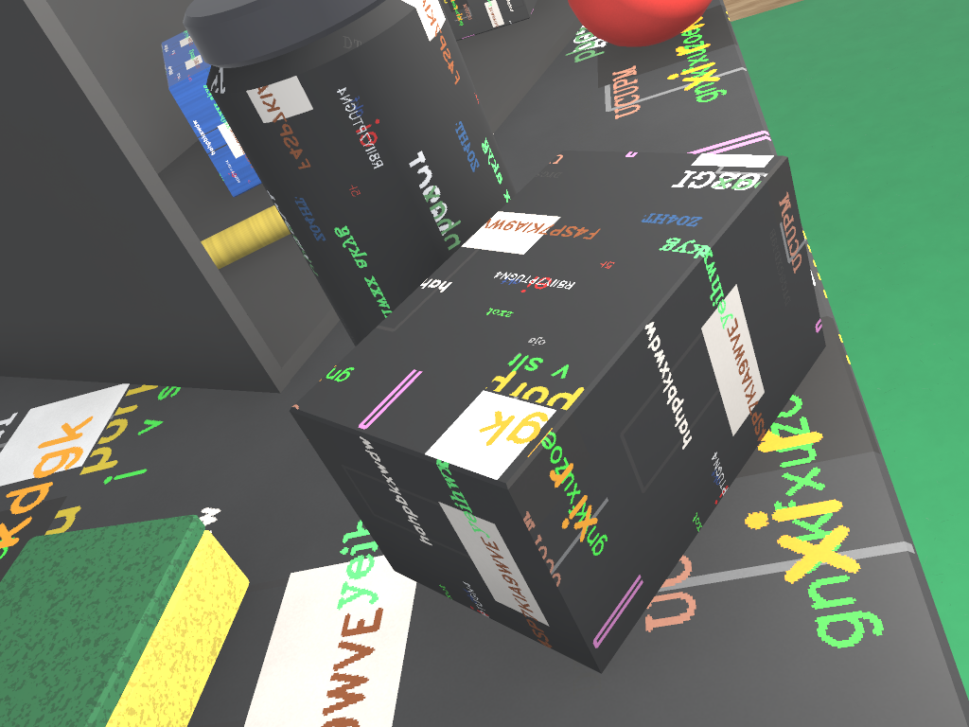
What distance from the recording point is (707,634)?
223 mm

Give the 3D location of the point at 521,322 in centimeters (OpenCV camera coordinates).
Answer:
(0.9, -1.0, 23.1)

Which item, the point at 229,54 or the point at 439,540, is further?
the point at 229,54

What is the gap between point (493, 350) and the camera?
226 millimetres

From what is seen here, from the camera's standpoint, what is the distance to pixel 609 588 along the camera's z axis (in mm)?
221

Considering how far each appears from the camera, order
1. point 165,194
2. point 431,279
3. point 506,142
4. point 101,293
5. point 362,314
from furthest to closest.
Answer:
point 506,142
point 101,293
point 165,194
point 362,314
point 431,279

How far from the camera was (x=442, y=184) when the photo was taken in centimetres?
27.8

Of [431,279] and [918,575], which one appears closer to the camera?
[918,575]

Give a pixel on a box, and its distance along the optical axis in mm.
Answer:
(576,388), 203 mm

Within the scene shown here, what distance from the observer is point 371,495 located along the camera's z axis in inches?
9.59

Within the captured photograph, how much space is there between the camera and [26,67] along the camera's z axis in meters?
0.31

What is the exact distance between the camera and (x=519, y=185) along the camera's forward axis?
44.3 cm

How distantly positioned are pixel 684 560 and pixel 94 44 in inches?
20.87

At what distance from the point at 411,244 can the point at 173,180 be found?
39.0 centimetres

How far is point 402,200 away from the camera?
275 millimetres

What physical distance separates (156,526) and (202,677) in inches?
1.81

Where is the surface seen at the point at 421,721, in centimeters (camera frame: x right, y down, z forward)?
(-1.6, 8.9, 23.4)

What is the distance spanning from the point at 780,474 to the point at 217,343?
8.81 inches
